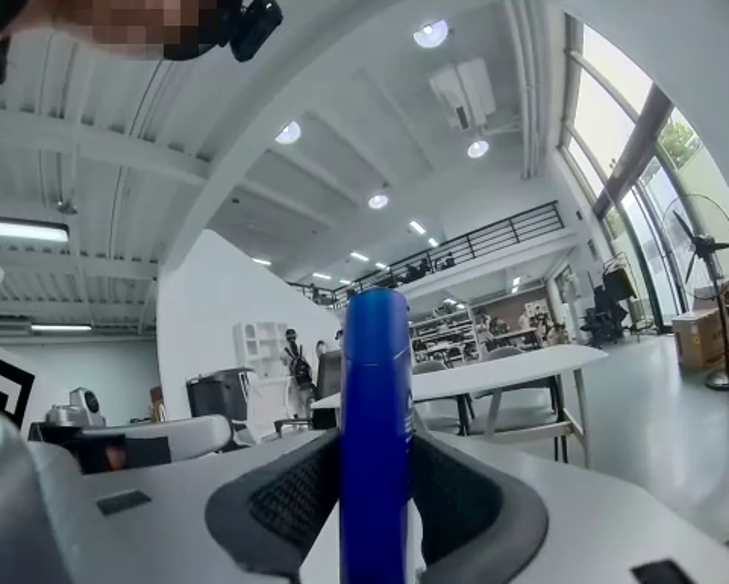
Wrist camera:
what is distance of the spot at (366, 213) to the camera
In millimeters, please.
7086 mm

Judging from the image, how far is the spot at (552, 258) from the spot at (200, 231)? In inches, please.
266.1 in

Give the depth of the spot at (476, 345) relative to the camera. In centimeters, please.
512.5 cm

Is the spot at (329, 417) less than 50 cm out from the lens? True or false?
False

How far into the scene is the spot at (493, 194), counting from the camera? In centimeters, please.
530.5 cm

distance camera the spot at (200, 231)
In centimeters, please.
189.6 cm

